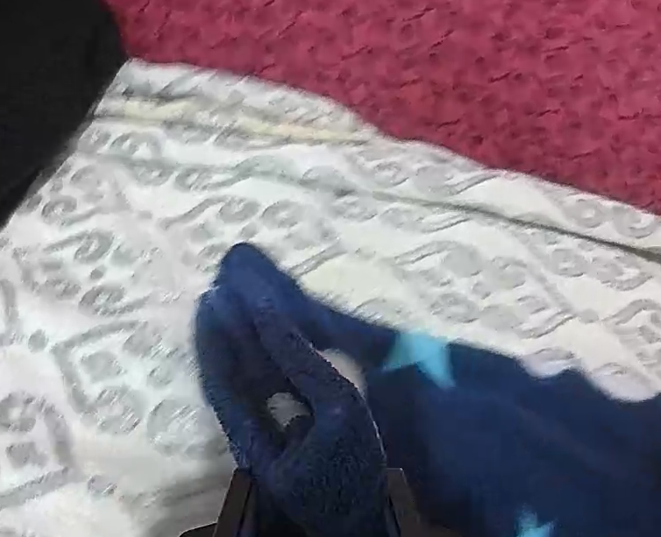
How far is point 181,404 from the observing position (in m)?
0.239

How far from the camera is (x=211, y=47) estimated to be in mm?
399

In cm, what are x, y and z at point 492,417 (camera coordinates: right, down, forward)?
(7.1, 6.3, 22.1)

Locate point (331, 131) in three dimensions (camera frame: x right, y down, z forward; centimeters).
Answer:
(0.1, -10.2, 39.6)

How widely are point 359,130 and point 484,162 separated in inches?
3.92

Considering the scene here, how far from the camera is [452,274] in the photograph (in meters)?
0.328

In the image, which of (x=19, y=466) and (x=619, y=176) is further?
(x=619, y=176)

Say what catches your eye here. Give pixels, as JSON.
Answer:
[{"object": "pants", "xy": [309, 424]}]

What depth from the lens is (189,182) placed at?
369 mm

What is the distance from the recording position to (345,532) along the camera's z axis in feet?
0.359

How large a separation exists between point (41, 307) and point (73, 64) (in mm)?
191

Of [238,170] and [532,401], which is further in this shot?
[238,170]

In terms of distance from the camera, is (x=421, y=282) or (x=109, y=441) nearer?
(x=109, y=441)

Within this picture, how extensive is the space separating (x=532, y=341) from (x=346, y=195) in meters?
0.156

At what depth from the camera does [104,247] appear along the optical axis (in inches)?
12.54

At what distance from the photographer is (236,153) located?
383 mm

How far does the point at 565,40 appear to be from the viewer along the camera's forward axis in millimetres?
335

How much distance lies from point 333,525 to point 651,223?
358 millimetres
